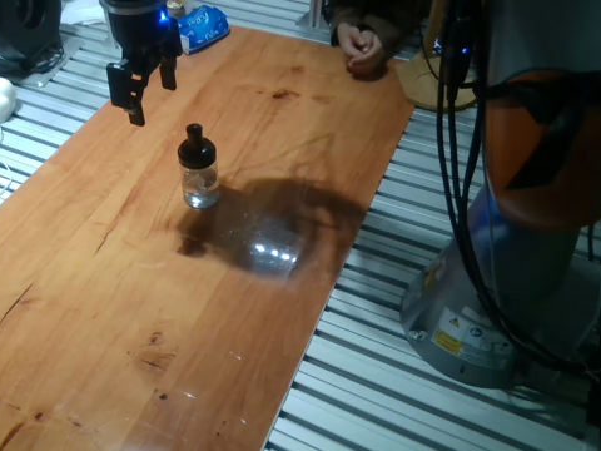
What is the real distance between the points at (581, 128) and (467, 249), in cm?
24.3
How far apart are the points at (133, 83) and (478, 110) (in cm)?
43.9
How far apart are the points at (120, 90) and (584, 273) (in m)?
0.596
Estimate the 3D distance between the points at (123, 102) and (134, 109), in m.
0.028
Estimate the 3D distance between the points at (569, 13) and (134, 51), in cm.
48.6
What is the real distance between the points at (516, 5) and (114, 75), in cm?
46.3
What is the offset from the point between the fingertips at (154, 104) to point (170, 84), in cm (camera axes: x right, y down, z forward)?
2.2, -3.3, 1.7
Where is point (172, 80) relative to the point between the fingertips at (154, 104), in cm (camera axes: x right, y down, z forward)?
2.4, -3.7, 1.1
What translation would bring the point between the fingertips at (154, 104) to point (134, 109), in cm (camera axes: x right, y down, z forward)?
-2.0, 1.9, -5.7
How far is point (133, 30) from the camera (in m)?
0.711
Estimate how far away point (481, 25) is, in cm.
50.3
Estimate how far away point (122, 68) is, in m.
0.722
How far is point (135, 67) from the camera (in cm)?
74.8
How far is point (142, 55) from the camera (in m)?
0.751
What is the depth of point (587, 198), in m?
0.481
